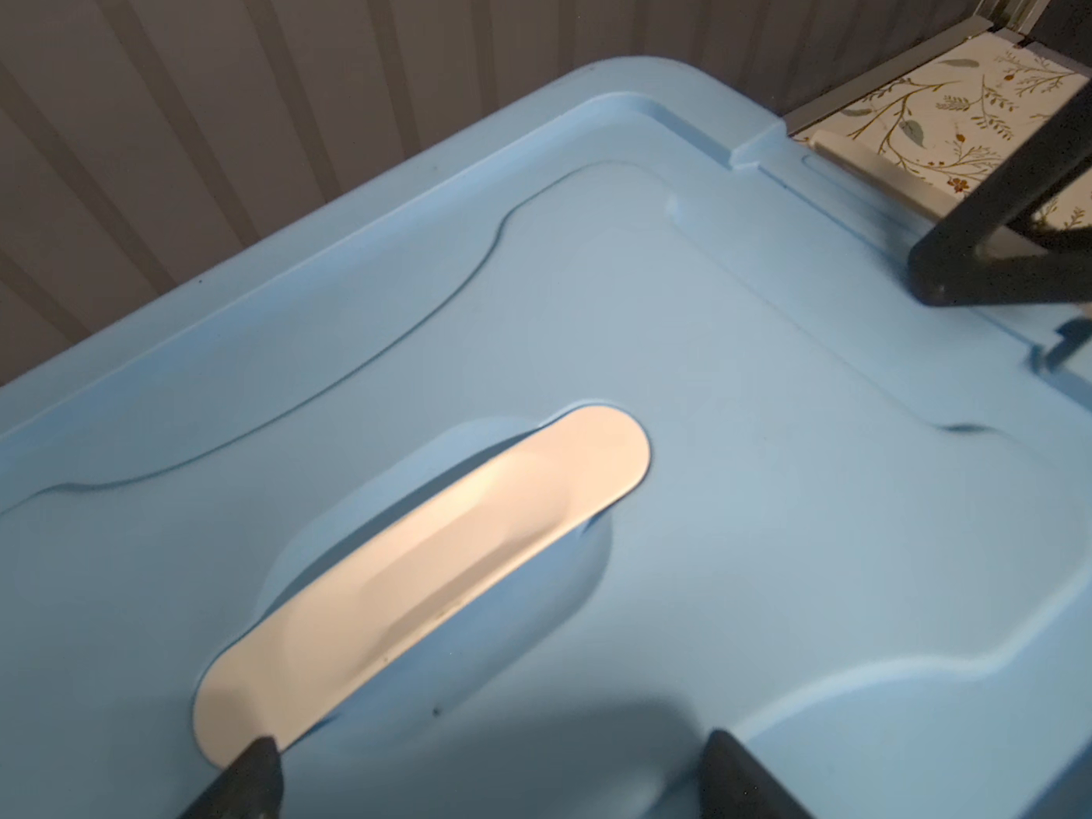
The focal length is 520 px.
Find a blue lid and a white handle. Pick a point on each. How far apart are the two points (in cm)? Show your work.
Blue lid: at (904, 570), depth ≈ 10.6 cm
White handle: at (449, 551), depth ≈ 11.6 cm
Gap across the image ≈ 9.3 cm
Depth gap = 11.6 - 10.6 = 1.0 cm
Straight-line distance = sqrt(gap across the image^2 + depth gap^2) = sqrt(9.3^2 + 1.0^2) = 9.4 cm
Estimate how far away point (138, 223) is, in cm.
28.3
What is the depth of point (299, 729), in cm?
10.5
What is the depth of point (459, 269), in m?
0.158
